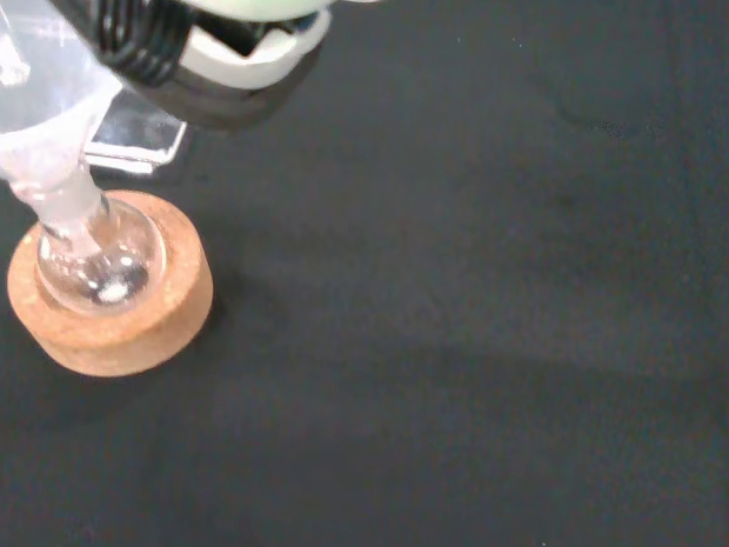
point 425,521 or point 502,127 nearer to camera Point 425,521 sits closer.
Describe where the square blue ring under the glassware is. The ring is round and tan, not square and blue; it's at the left.
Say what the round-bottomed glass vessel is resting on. A cork ring
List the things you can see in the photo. A clear glass flask with a funnel-like piece in its neck, a round cork ring, a clear plastic-looking object, and part of a black and white device, all over a dark surface.
Give the depth of the flask at 98,264 relative to the camera. [millimeters] 296 millimetres from the camera.
point 18,225 further from lens than point 86,284
Reply YES or NO. YES.
